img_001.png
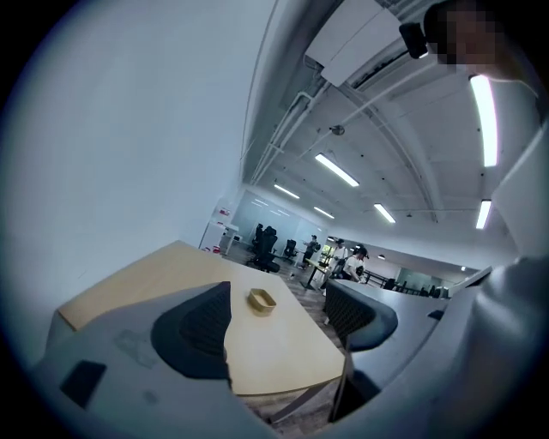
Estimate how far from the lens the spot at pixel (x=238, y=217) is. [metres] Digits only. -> 4.82
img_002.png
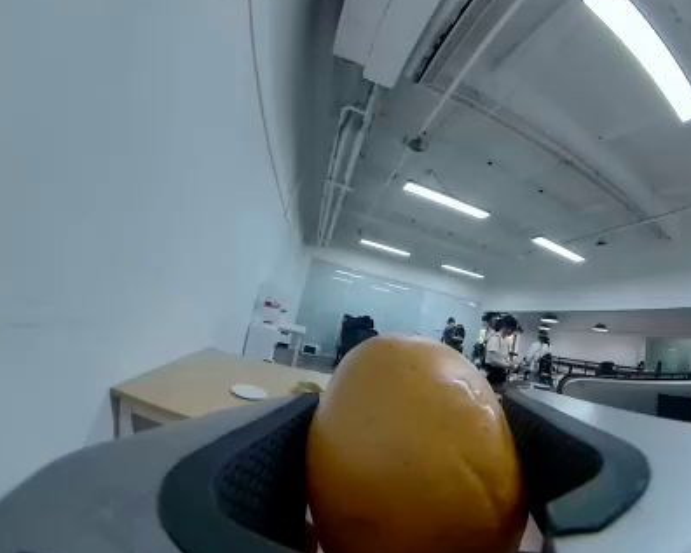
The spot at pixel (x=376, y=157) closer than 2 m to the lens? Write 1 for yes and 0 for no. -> 0
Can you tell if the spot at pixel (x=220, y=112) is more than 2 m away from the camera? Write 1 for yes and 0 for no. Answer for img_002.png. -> 0
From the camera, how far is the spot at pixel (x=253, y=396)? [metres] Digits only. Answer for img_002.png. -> 1.03
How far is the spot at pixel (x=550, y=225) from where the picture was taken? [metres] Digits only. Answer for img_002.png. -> 3.81
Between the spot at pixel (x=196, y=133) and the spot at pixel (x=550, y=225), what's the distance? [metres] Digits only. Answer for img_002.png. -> 5.18
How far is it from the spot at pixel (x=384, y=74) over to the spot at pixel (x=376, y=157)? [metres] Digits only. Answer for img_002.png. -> 2.32
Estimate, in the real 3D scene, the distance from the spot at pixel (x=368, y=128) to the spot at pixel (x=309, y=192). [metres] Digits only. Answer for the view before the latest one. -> 3.33
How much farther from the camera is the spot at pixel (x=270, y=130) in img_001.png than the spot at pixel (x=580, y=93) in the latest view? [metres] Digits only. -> 1.47
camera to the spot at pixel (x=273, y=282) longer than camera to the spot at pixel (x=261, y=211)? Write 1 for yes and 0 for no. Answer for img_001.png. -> 0
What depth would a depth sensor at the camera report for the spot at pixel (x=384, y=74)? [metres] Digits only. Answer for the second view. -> 1.51
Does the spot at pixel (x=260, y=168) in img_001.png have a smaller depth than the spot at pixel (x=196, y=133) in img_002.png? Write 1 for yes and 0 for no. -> 0
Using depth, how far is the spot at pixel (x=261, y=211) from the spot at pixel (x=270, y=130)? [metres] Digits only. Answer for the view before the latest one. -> 2.82
